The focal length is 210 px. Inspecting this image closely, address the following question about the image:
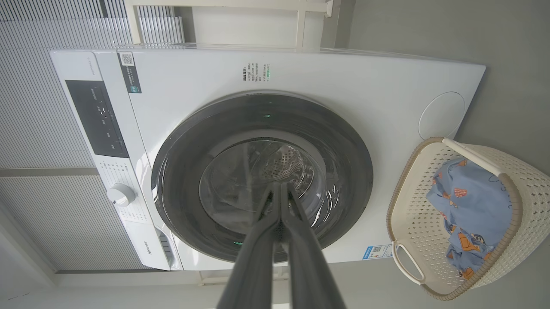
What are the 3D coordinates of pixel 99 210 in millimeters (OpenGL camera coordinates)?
(-1217, -381, -1454)

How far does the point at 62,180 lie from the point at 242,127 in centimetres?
161.1

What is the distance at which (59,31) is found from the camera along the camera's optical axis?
893 mm

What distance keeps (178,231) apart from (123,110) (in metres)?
0.281

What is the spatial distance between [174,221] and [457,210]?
0.564 m

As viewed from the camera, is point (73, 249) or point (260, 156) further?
point (73, 249)

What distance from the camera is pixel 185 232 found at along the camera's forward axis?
0.490 metres

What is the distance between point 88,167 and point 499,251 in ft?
5.814

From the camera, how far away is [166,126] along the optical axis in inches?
15.41

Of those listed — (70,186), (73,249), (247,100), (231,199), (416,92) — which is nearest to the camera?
(247,100)

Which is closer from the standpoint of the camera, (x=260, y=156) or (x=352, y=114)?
(x=352, y=114)

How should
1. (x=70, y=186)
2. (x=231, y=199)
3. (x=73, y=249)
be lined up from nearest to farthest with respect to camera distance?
(x=231, y=199) → (x=70, y=186) → (x=73, y=249)

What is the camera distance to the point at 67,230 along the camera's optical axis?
5.007ft

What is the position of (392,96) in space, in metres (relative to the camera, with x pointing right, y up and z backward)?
(0.231, 0.115, -0.401)

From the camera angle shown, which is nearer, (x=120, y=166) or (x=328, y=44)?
(x=120, y=166)

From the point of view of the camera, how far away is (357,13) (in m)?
0.885

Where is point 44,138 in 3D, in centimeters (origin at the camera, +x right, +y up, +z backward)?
(-130.4, 10.4, -115.5)

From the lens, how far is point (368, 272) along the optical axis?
0.865 metres

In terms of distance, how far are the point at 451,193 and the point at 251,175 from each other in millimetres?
394

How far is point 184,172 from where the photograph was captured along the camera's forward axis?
16.21 inches

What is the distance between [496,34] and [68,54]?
768 mm

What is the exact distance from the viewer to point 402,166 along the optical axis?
1.596 feet

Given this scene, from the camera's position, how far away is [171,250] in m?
0.563
